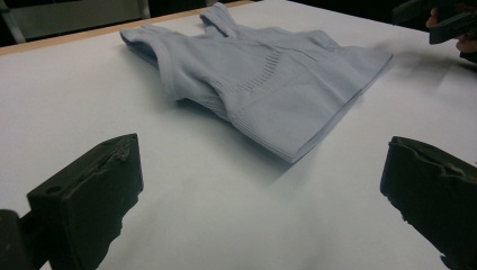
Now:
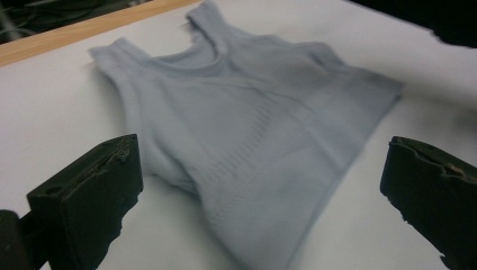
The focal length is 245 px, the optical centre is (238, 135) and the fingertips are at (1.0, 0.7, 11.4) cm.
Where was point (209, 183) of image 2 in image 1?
[231, 93]
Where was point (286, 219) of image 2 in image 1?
[297, 123]
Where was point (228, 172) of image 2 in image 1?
[246, 90]
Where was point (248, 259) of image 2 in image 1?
[266, 141]
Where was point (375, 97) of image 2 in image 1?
[368, 62]
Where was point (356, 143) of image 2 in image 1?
[355, 86]
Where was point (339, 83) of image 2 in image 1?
[336, 53]
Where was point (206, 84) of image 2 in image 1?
[223, 43]
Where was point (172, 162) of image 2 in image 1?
[198, 82]
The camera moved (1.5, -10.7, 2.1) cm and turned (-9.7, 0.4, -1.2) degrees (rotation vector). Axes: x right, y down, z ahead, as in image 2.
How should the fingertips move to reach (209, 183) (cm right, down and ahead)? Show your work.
Same point in image 1: (231, 93)
Lens distortion: small
Without the rotation = (231, 93) rotated by (9.7, -0.4, 1.2) degrees = (230, 48)
Parallax in y = 48 − 183 = -135 px
Pixels from centre = 48 − 135 = -87 px
Depth = (focal length × move down − pixels from centre × move ahead) ÷ parallax = (245 × (-10.7) − (-87) × 2.1) ÷ (-135) = (-2621.5 − (-182.7)) ÷ (-135) = -2438.8 ÷ (-135) = 18.1 cm
Right of the camera = (x − centre x) × depth ÷ focal length = (209 − 238) × 18.1 ÷ 245 = -2.1 cm
Down from the camera = (y − centre y) × depth ÷ focal length = (183 − 135) × 18.1 ÷ 245 = 3.5 cm
From the fingertips = (right, down, depth) − fingertips = (-2.1, 3.5, 18.1) − (1.0, 0.7, 11.4) = (-3.1, 2.8, 6.7) cm
Is that point where the fingertips would close? no
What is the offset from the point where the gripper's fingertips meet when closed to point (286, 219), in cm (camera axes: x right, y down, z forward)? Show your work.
Same point in image 1: (297, 123)
Lens distortion: small
Without the rotation = (297, 123) rotated by (9.7, -0.4, 1.2) degrees = (297, 82)
Parallax in y = 82 − 219 = -137 px
Pixels from centre = 82 − 135 = -53 px
Depth = (focal length × move down − pixels from centre × move ahead) ÷ parallax = (245 × (-10.7) − (-53) × 2.1) ÷ (-137) = (-2621.5 − (-111.3)) ÷ (-137) = -2510.2 ÷ (-137) = 18.3 cm
Right of the camera = (x − centre x) × depth ÷ focal length = (286 − 238) × 18.3 ÷ 245 = 3.6 cm
Down from the camera = (y − centre y) × depth ÷ focal length = (219 − 135) × 18.3 ÷ 245 = 6.3 cm
From the fingertips = (right, down, depth) − fingertips = (3.6, 6.3, 18.3) − (1.0, 0.7, 11.4) = (2.6, 5.6, 6.9) cm
Is that point where the fingertips would close? no
